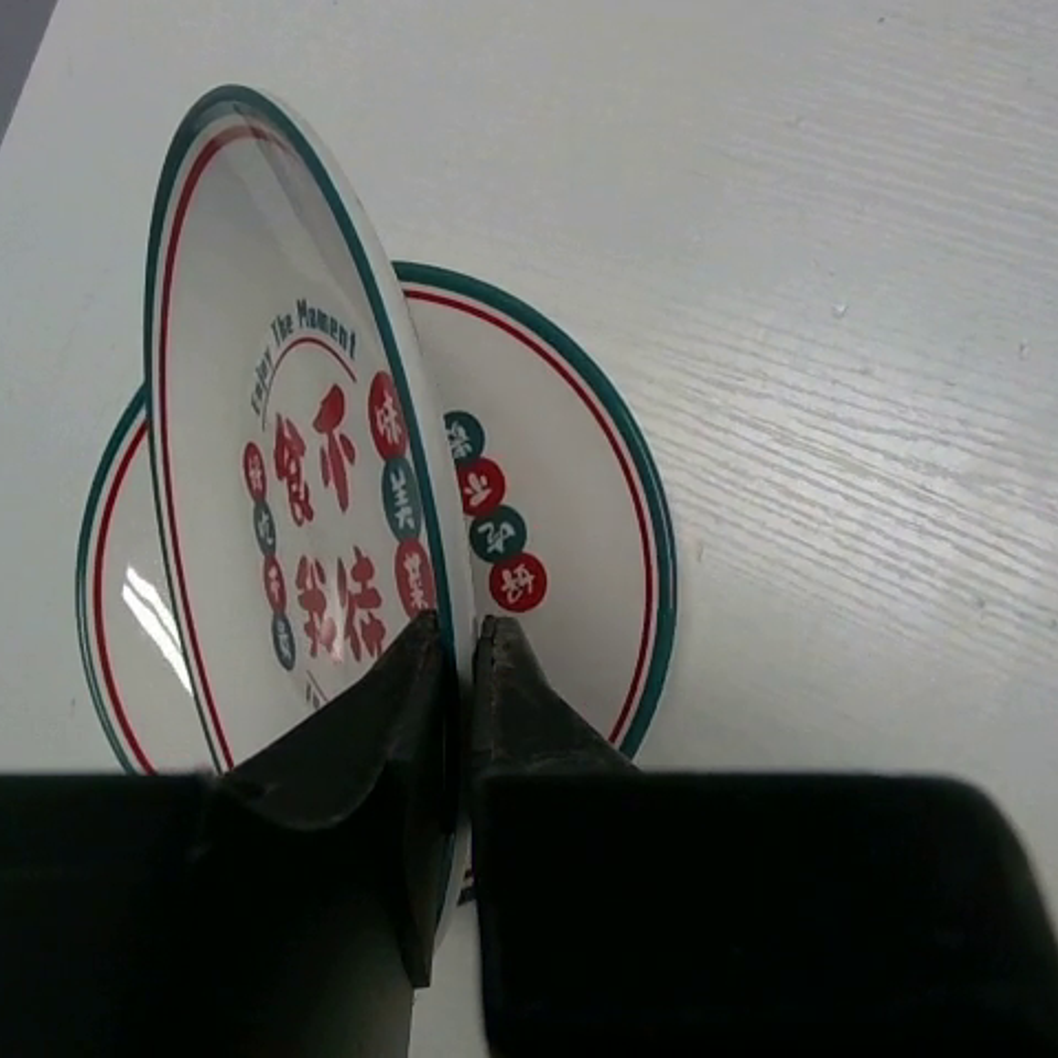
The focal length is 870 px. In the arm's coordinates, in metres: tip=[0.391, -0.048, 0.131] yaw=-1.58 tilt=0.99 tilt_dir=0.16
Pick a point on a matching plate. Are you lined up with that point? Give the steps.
Matching plate: pixel (571, 497)
Spot straight below the gripper: (580, 625)
Error right in the picture ≈ -0.001 m
Error up in the picture ≈ 0.039 m
Picture right, in the arm's axes = (cos(yaw), sin(yaw)) = (cos(-1.58), sin(-1.58)) = (-0.009, -1.000)
Picture up, in the arm's axes = (-sin(yaw), cos(yaw)) = (1.000, -0.009)
Move = error right · picture right + error up · picture up = -0.001 · (-0.009, -1.000) + 0.039 · (1.000, -0.009) = (0.039, 0.001) m
Goal = tip + move = (0.391, -0.048) + (0.039, 0.001) = (0.430, -0.047) m
Distance to move = √(0.039² + 0.001²) = 0.039 m
Lined up (within 0.02 m)? 0.039 ≥ 0.02, so no
